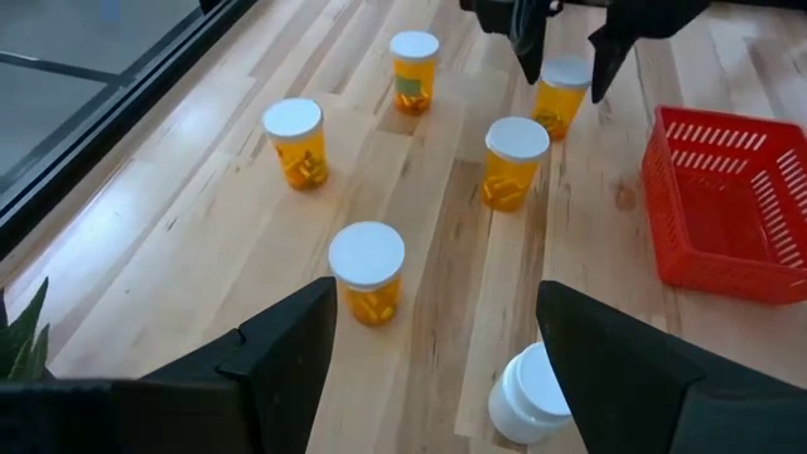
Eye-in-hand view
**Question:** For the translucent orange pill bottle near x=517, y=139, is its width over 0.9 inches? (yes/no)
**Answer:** Yes

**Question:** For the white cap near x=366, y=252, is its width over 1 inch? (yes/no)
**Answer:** Yes

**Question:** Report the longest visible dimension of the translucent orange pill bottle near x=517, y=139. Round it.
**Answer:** around 3 inches

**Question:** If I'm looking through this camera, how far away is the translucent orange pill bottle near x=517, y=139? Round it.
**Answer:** Looks like 12 inches.

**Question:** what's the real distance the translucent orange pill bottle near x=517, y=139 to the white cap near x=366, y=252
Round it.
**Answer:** The distance is about 6 inches.

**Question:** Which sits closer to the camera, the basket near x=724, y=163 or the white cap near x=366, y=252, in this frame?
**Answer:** The white cap is nearer the lens.

